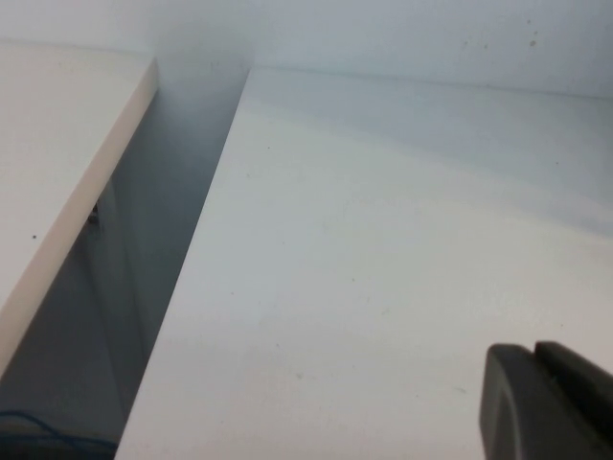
Can you tell how far pixel (132, 363) is from the camera? Answer in cm.
85.3 cm
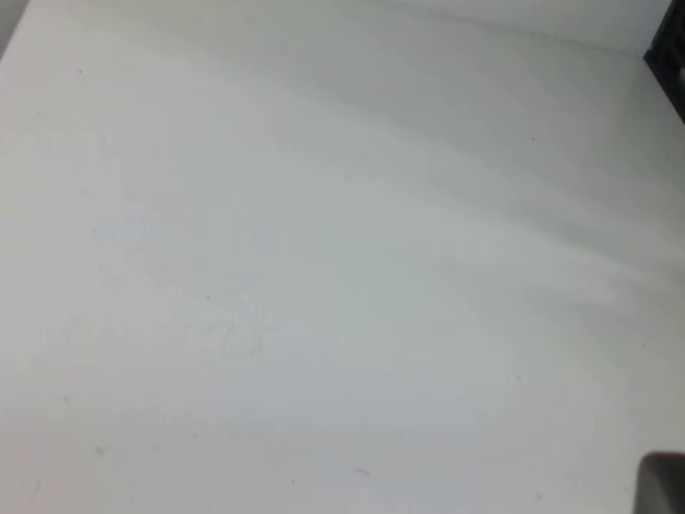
Can you tell how far pixel (241, 394) is from the camera? Answer in cm.
30.6 cm
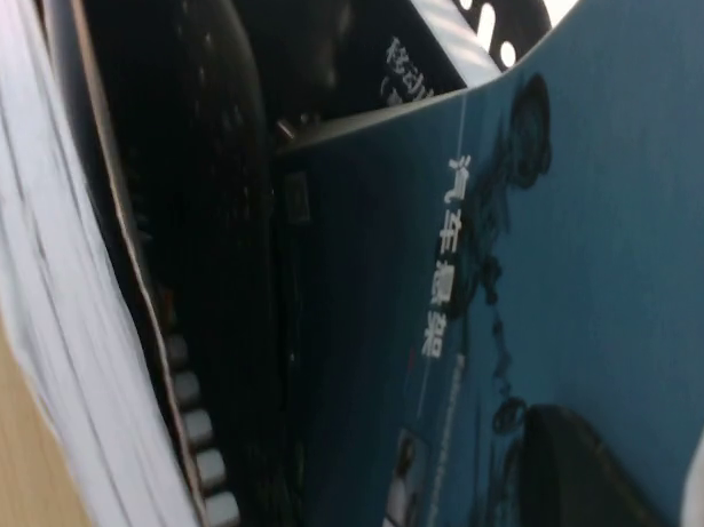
Can you tell how far pixel (36, 346) is from the camera? Answer in cm.
12.4 cm
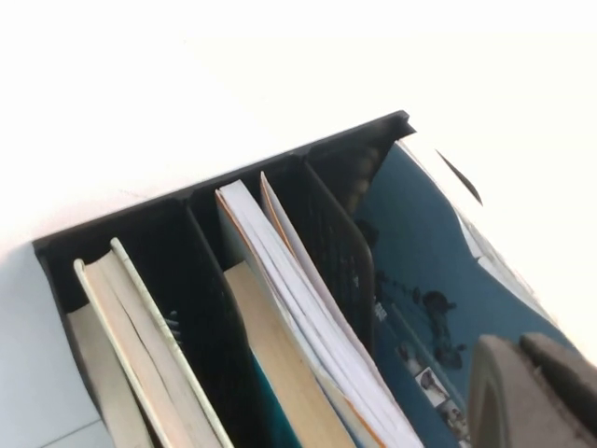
Can you tell how far pixel (246, 237) is from the camera? Answer in cm.
31.4 cm
